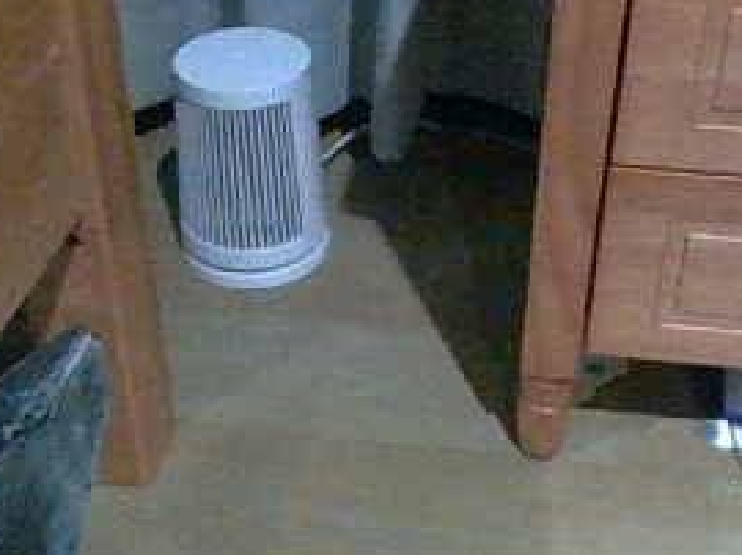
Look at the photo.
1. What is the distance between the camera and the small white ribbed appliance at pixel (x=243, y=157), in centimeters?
The camera is 88 cm from the small white ribbed appliance at pixel (x=243, y=157).
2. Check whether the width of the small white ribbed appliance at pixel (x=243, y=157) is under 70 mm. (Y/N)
N
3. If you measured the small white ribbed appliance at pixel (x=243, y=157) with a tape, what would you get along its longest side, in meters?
It's about 0.22 m long.
